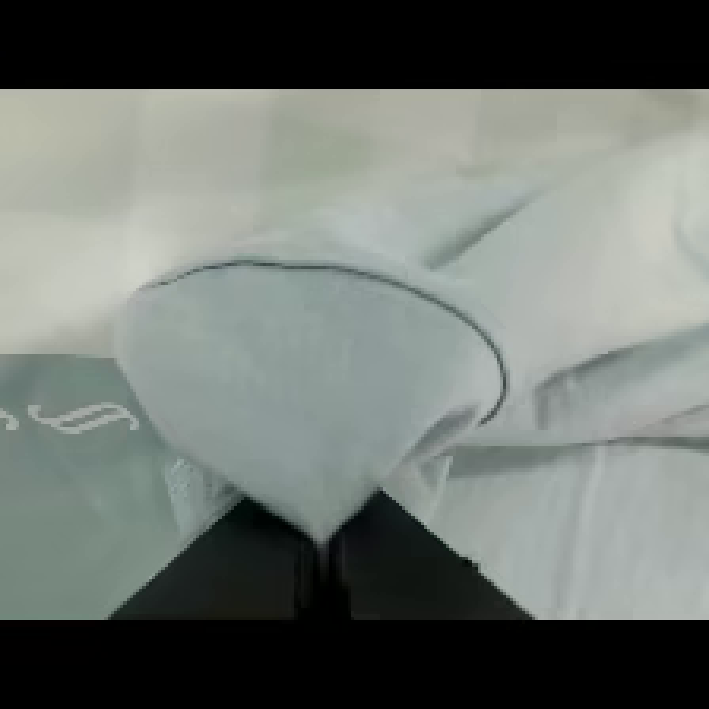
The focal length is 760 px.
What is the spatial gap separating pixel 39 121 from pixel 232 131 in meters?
0.056

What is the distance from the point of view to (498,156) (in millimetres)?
280

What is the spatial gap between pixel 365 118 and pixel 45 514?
0.531ft

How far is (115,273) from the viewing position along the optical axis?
0.224 meters

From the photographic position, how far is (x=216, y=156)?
0.757 feet

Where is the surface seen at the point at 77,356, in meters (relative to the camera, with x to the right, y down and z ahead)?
(-0.074, -0.003, 0.224)

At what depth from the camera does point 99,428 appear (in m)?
0.232

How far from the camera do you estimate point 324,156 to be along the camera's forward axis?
0.248 m

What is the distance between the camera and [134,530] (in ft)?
0.800

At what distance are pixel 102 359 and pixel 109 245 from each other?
0.034 metres

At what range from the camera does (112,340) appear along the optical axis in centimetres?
22.7

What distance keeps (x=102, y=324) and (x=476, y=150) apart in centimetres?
14.6

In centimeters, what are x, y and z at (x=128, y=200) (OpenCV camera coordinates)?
(-5.9, -4.8, 22.1)

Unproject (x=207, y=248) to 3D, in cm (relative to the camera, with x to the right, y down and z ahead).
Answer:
(-3.8, -3.7, 23.5)

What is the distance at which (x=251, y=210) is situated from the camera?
0.240 m

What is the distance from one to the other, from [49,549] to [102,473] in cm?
2.8

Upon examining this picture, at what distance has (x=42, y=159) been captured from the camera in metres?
0.207

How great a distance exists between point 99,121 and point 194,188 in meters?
0.033
